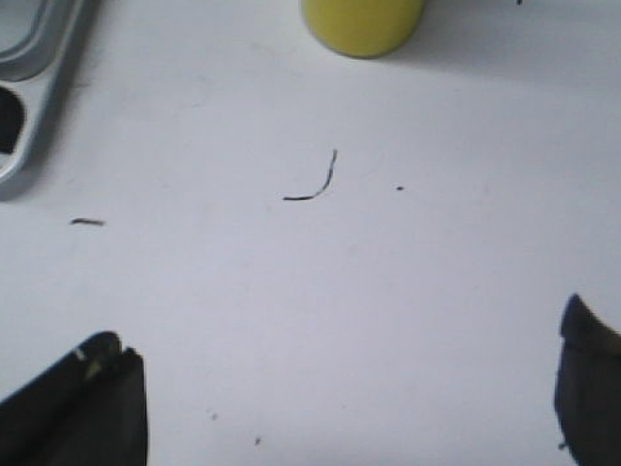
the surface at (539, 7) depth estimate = 0.336 metres
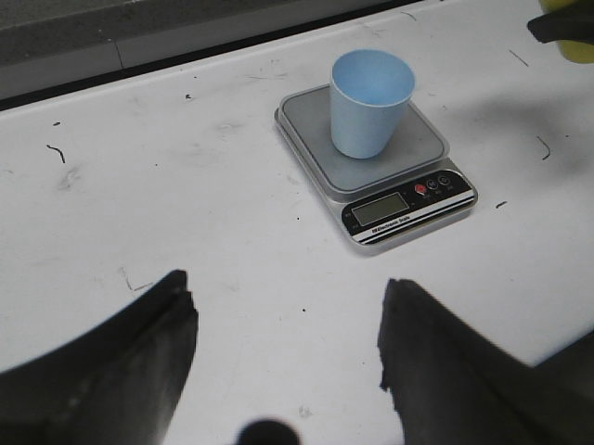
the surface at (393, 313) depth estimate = 0.113 metres
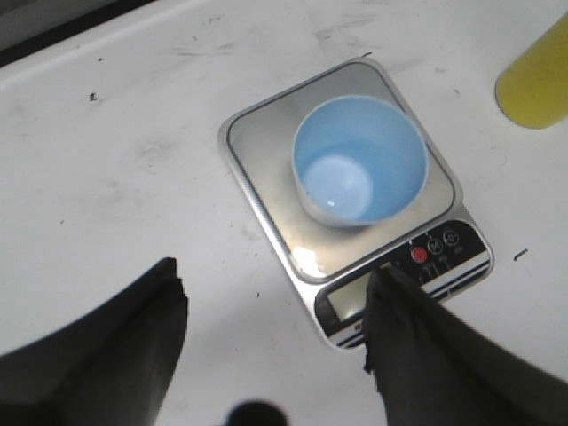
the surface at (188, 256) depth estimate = 0.340 metres
